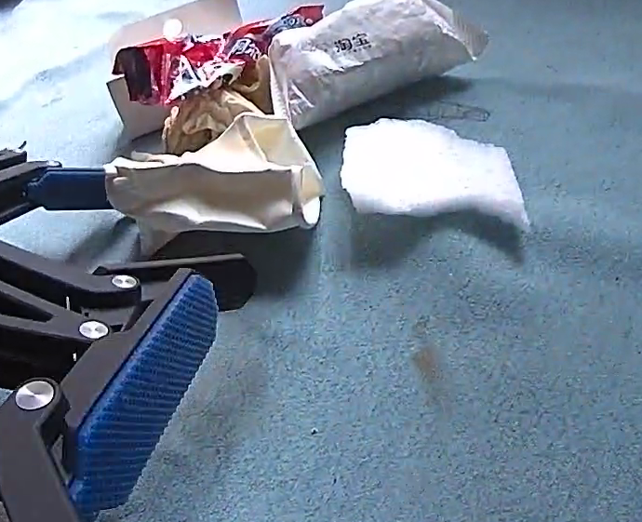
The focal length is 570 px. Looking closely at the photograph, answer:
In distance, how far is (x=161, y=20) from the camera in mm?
294

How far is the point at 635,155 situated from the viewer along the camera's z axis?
0.209 meters

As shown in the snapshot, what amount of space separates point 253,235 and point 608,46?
20.5cm

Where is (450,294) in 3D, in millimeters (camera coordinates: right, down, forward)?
(44, 12, 195)

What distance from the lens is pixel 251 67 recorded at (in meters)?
0.259

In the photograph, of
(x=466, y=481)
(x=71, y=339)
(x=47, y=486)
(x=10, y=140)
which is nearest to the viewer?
(x=47, y=486)

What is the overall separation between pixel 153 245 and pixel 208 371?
64 millimetres

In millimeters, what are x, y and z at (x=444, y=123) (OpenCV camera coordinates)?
(56, -63, 252)

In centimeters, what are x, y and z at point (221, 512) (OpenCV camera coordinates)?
(-3.4, 7.9, 16.7)

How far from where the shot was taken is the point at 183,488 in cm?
17.4

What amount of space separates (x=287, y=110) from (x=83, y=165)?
0.134 m

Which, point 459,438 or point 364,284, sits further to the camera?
point 364,284

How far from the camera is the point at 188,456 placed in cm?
18.2

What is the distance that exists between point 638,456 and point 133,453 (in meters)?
0.131

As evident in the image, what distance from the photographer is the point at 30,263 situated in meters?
0.151

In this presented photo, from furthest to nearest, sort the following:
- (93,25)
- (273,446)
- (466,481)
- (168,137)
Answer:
(93,25) > (168,137) > (273,446) > (466,481)

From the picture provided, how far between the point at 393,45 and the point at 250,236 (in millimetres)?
109

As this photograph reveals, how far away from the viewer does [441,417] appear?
16.9 centimetres

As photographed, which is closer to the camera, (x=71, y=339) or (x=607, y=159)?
(x=71, y=339)

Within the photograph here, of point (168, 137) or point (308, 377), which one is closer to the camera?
point (308, 377)

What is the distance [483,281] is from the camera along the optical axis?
0.638ft

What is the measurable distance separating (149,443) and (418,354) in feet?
0.352

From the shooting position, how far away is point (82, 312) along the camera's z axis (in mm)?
147
